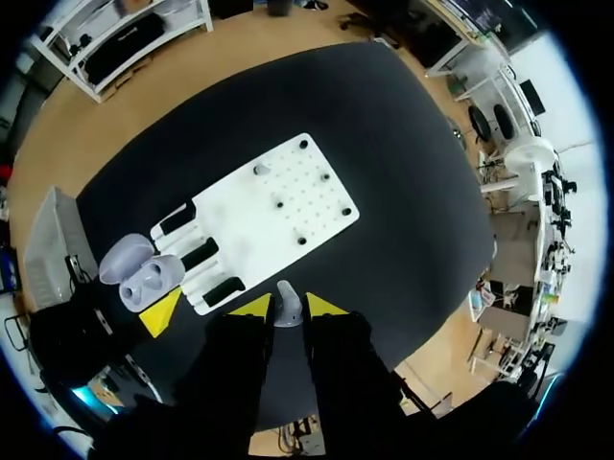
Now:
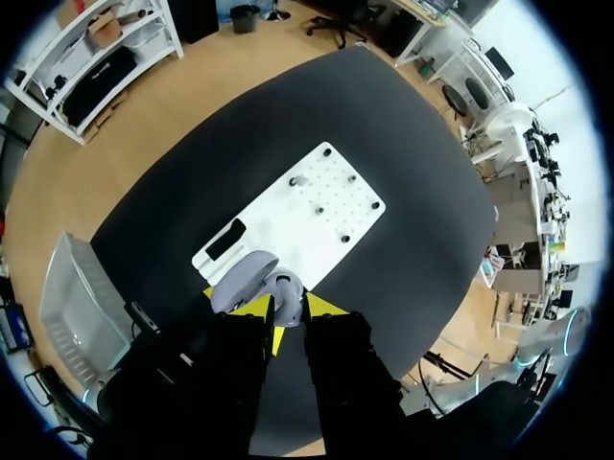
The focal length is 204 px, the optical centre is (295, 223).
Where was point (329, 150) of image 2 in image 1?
[306, 143]
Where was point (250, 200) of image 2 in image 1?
[213, 182]
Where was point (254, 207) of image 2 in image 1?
[215, 189]
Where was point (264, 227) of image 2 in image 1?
[220, 212]
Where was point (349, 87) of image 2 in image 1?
[352, 81]
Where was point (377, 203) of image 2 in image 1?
[349, 209]
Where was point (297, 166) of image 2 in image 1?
[268, 154]
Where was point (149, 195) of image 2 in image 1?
[128, 162]
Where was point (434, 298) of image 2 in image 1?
[397, 326]
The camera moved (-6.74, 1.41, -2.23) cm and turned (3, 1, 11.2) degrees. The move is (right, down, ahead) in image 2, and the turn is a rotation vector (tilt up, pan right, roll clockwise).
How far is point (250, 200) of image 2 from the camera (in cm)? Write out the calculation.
Match in image 1: (213, 182)
Lens distortion: too large to triangulate
Estimated depth ≈ 30.9 cm
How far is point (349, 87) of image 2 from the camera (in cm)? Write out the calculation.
Match in image 1: (352, 81)
Lens distortion: too large to triangulate
Estimated depth ≈ 36.3 cm
